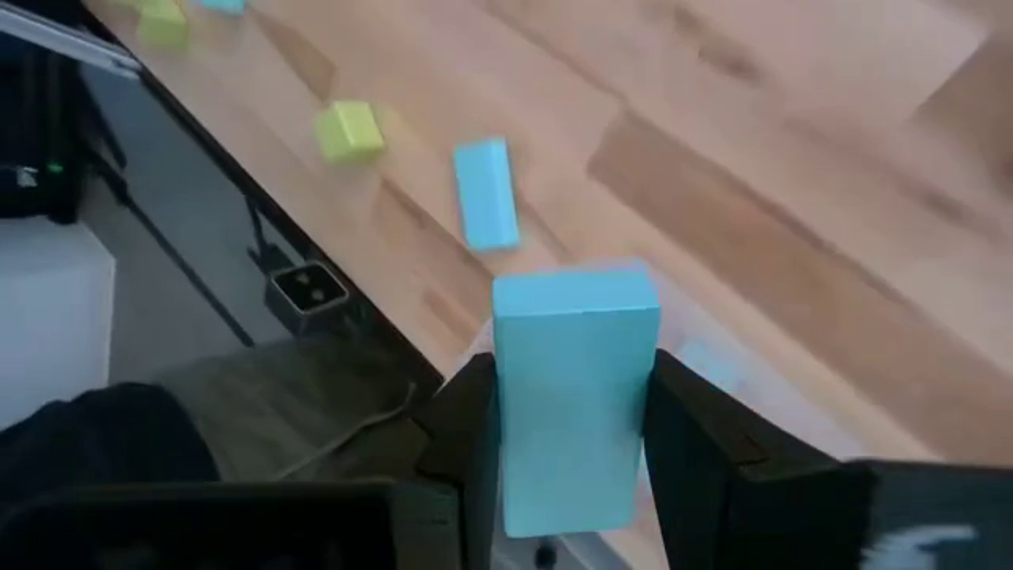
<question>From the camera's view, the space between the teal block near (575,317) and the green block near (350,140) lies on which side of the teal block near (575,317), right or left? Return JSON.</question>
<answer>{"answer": "left"}</answer>
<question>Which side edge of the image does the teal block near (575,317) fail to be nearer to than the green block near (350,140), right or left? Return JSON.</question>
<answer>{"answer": "left"}</answer>
